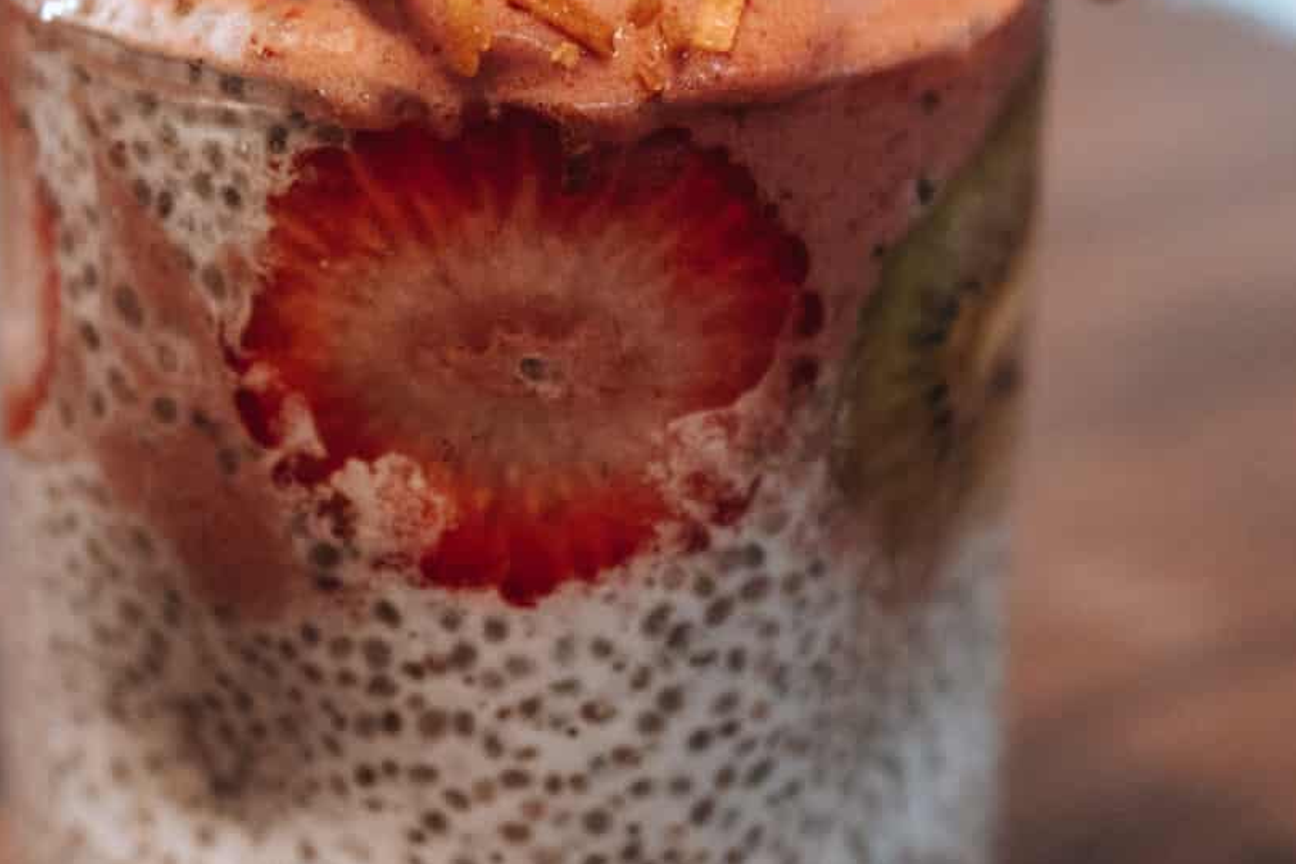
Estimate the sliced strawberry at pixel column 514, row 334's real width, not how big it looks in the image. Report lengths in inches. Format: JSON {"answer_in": 1.4}
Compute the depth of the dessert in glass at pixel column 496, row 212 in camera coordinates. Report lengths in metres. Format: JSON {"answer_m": 0.314}
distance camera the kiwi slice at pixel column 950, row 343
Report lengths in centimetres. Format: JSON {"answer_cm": 33.8}
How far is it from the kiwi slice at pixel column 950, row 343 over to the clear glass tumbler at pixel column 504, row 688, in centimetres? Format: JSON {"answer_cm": 4.4}
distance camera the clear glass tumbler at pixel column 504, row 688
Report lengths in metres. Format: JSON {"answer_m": 0.325}
